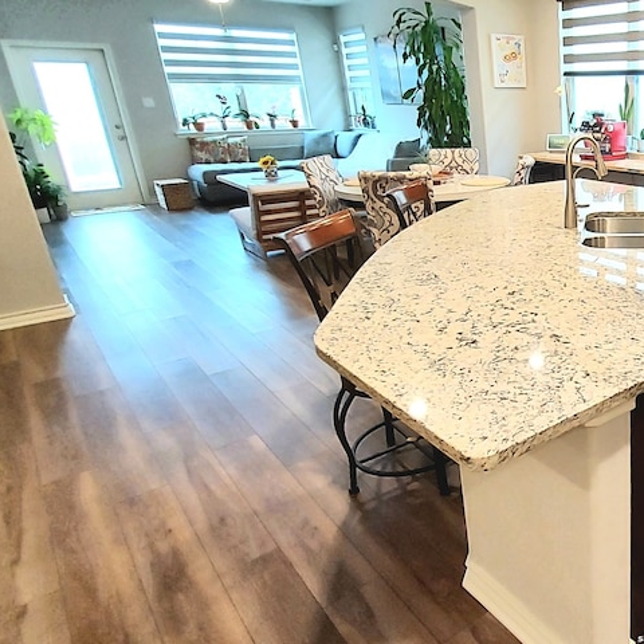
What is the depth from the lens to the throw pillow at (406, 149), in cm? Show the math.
Edge pixels: (394, 148), (420, 148)
Real size across the line of sight: about 29.1 cm
Apparent size = 420 - 394 = 26 px
Focal length: about 550 px
Depth = focal length * real size / apparent size = 550 * 29.1 / 26 = 615.6 cm
